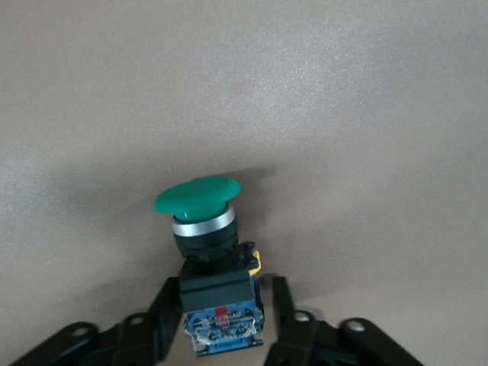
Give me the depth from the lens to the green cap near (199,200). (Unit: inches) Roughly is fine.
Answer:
Estimated at 5 inches.
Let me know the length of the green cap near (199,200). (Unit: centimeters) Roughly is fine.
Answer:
I'd say 4 centimeters.
